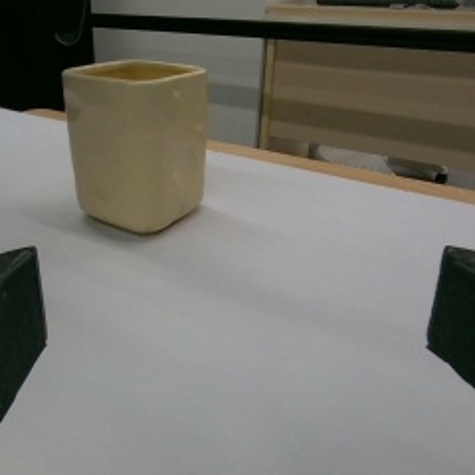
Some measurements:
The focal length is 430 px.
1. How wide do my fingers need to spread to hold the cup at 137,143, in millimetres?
99
